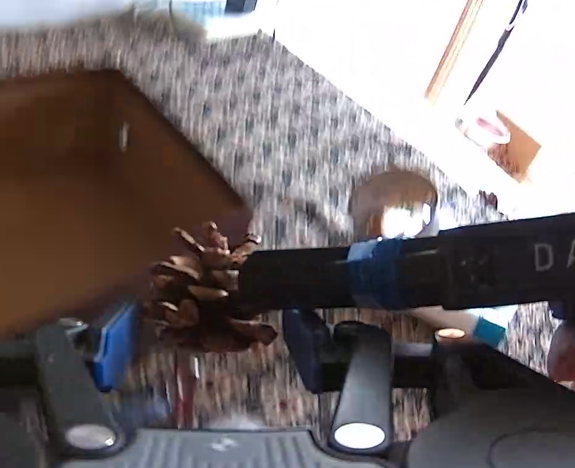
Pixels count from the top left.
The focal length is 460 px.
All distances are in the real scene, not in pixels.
The Euclidean distance from the spot at pixel (316, 257) to the spot at pixel (268, 205) measures 329 millimetres.
The real-world distance between the spot at pixel (15, 164) and the spot at pixel (346, 11) is approximately 894 millimetres.
Between the spot at pixel (268, 205) and the spot at pixel (15, 164), the greater distance from the camera belongs to the spot at pixel (268, 205).
In camera coordinates, the spot at pixel (346, 11) has a depth of 989 millimetres.
The estimated depth of the spot at pixel (485, 377) from the camera is 85 millimetres.
